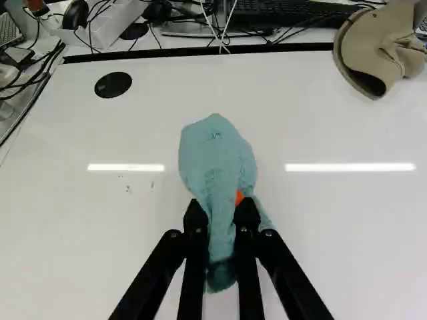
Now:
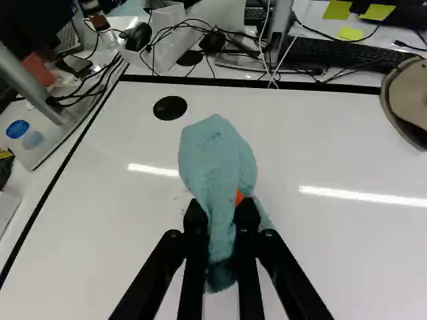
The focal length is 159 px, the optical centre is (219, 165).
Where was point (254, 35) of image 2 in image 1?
[203, 1]
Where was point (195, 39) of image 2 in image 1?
[139, 10]
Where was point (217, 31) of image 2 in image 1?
[162, 0]
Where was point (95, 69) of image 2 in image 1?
[37, 57]
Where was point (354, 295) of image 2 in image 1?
[303, 245]
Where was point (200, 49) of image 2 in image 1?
[144, 20]
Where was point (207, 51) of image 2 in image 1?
[151, 21]
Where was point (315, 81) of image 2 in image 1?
[266, 42]
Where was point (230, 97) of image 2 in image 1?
[178, 67]
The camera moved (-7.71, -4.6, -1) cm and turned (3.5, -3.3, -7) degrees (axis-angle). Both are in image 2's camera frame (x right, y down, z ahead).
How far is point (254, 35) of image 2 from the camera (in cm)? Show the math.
Match in image 1: (203, 1)
Lens distortion: small
Corrected for the turn = (203, 1) rotated by (-3.5, 3.3, 7) degrees = (231, 20)
Disparity in x = 231 - 254 = -23 px
Pixels from centre = 231 - 219 = 12 px
Depth = (focal length * move right - pixels from centre * move ahead) / disparity = (159 * (-7.71) - 12 * (-1)) / (-23) = (-1225.89 - (-12)) / (-23) = -1213.89 / (-23) = 52.8 cm
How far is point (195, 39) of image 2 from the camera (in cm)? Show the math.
Match in image 1: (139, 10)
Lens distortion: too large to triangulate
Estimated depth ≈ 49.8 cm
